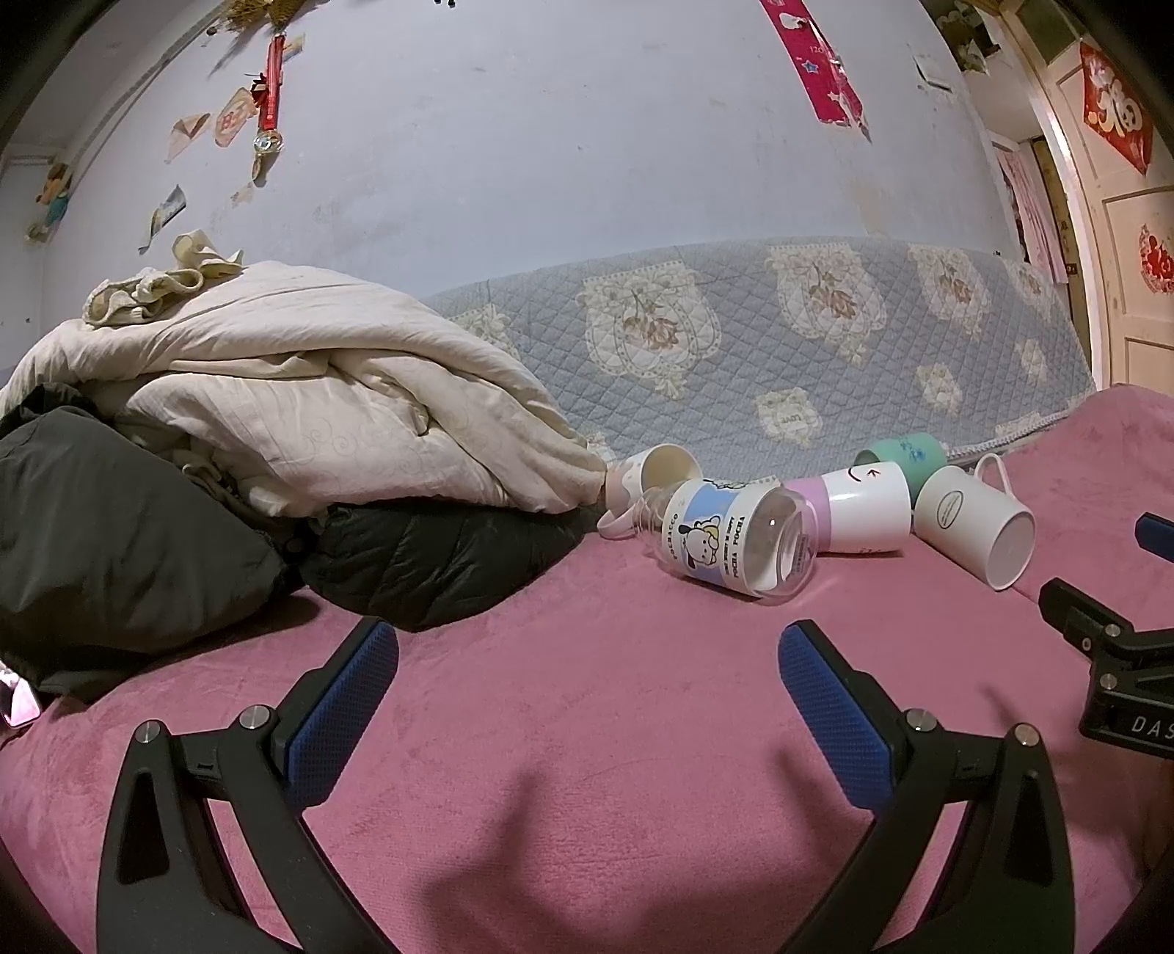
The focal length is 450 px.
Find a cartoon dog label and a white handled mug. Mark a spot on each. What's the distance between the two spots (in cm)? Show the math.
Cartoon dog label: at (698, 534), depth ≈ 30.5 cm
White handled mug: at (662, 465), depth ≈ 44.8 cm
Offset in the image plane ≈ 5.6 cm
Depth offset = 44.8 - 30.5 = 14.3 cm
Straight-line distance = √(offset in the image plane² + depth offset²) = √(5.6² + 14.3²) = 15.4 cm
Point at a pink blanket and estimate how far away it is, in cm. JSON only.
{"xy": [588, 766], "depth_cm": 17.2}
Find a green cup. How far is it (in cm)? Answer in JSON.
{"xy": [919, 455], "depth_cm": 37.2}
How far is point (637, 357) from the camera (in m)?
0.605
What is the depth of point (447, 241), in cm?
66.4
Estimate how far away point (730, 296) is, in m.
0.584
